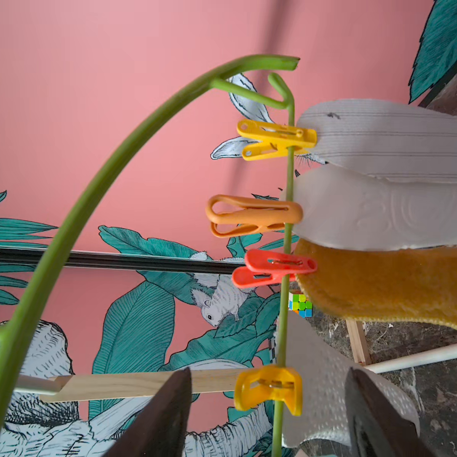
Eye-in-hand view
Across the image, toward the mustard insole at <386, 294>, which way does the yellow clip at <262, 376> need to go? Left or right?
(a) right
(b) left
a
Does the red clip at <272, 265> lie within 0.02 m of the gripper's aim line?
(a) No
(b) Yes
b
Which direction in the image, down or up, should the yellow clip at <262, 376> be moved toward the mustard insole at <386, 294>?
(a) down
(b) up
b
